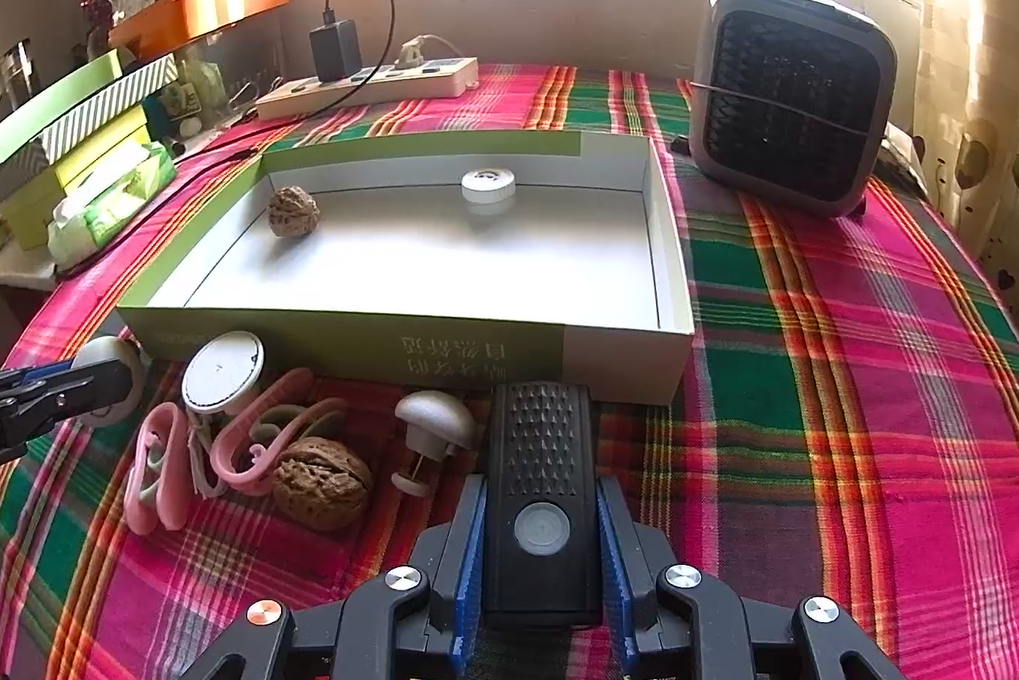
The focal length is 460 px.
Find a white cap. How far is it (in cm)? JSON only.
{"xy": [488, 184], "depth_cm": 21.3}
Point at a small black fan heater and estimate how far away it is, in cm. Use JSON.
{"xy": [791, 98], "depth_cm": 19.0}
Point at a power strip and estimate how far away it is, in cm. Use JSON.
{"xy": [370, 86], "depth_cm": 37.7}
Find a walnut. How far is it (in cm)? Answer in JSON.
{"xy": [293, 212], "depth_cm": 20.6}
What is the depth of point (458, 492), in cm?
13.7
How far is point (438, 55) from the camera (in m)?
0.450
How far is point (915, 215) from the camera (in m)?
0.264
